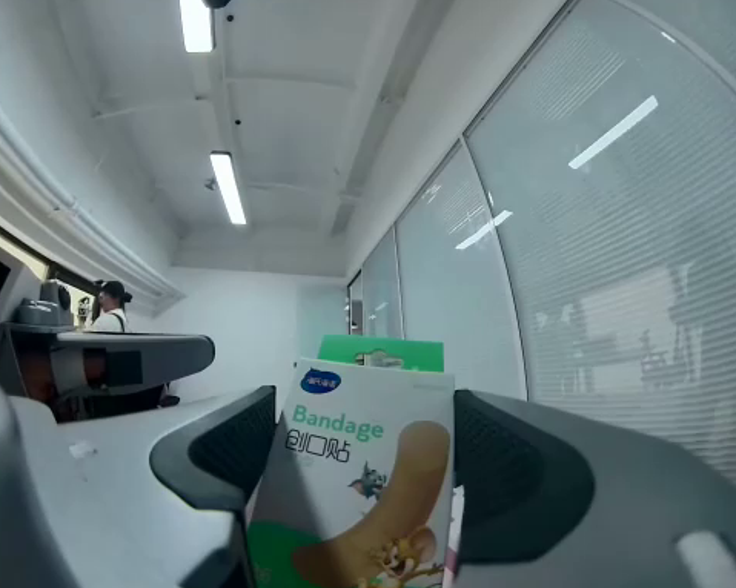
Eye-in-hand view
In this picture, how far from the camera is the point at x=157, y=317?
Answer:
2.68 m
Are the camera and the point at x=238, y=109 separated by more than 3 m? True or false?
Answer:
false
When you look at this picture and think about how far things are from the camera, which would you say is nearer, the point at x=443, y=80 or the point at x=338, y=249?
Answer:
the point at x=443, y=80
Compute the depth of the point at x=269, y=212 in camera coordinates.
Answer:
3.25 m
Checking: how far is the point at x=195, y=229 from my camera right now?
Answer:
3.17 m
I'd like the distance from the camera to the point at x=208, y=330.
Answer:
2.86 m
